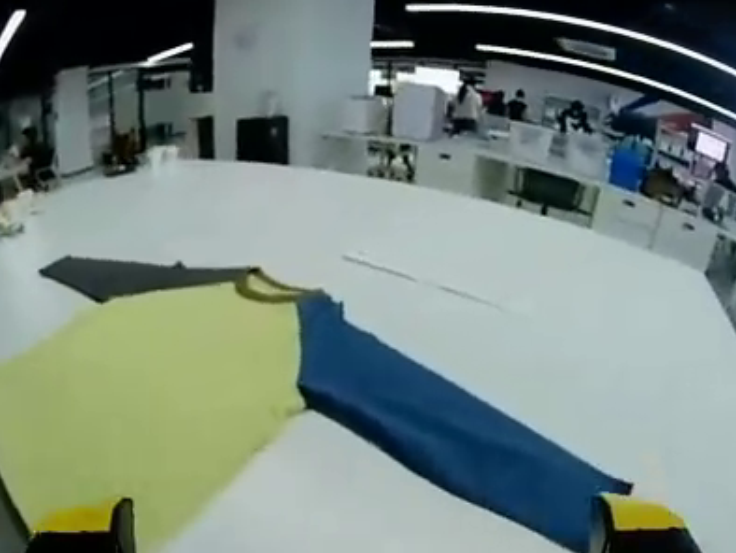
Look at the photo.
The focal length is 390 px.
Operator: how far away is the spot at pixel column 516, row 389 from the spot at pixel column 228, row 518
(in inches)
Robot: They're about 11.6 inches apart.
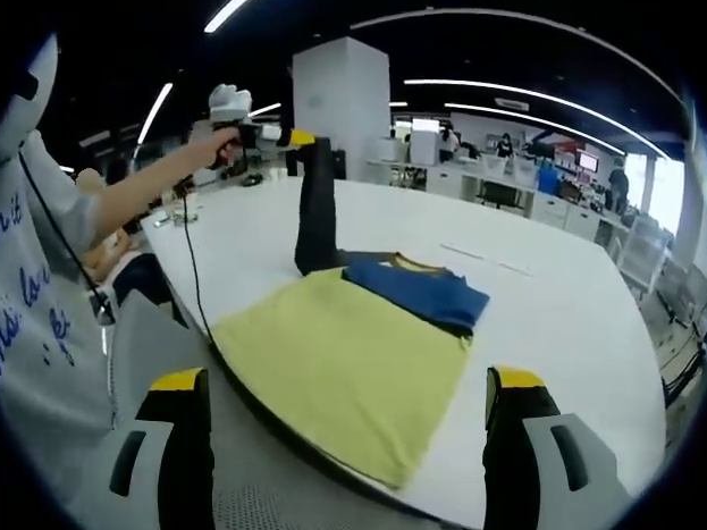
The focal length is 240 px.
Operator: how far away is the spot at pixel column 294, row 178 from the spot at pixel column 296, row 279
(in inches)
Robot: They're about 54.0 inches apart.
